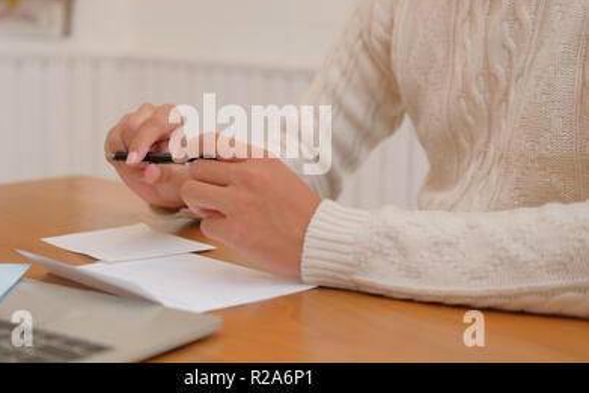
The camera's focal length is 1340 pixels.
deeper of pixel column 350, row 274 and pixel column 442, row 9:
Pixel column 442, row 9
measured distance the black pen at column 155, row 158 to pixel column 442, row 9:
0.37 m
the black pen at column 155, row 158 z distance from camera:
1.38 m
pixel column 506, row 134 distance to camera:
1.39 m
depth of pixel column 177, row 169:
1.43 m
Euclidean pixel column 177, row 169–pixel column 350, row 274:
0.32 m
